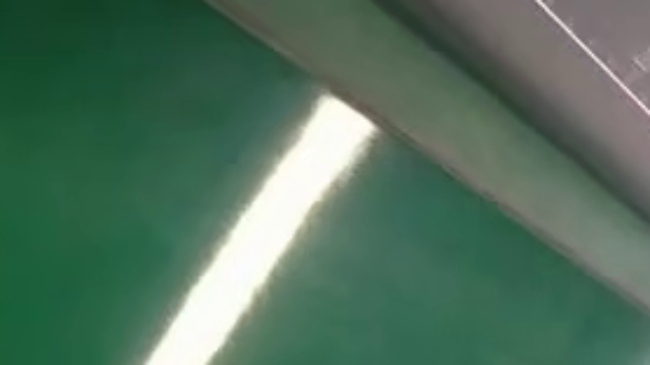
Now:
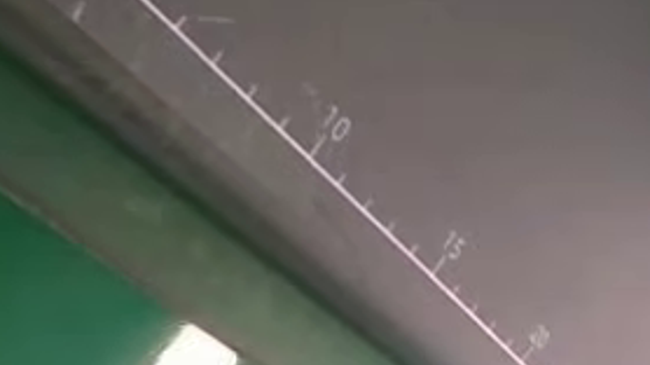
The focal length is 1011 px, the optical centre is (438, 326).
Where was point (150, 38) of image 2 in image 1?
out of view
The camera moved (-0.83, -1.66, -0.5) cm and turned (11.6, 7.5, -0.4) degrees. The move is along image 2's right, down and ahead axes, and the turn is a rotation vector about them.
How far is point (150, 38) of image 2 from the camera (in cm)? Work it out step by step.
In image 1: out of view, so can't triangulate
Depth ≈ 17.9 cm
